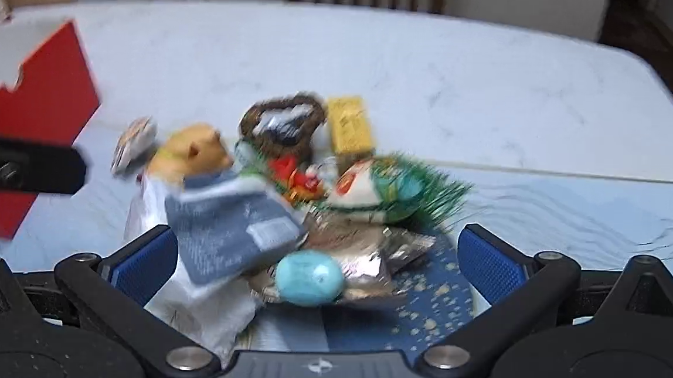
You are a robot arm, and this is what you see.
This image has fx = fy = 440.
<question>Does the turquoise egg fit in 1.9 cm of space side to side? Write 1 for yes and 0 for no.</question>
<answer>0</answer>
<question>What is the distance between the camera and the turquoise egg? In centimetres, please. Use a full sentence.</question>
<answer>The camera's distance to the turquoise egg comes out to 22.4 cm.</answer>
